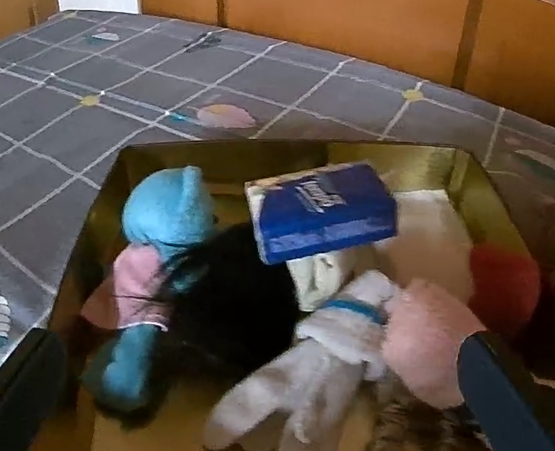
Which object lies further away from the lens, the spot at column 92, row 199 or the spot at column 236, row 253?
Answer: the spot at column 92, row 199
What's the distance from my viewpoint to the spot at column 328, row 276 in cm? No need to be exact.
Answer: roughly 25cm
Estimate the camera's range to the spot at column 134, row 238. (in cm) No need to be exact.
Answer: roughly 28cm
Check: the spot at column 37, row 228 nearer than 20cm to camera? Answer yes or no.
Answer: no
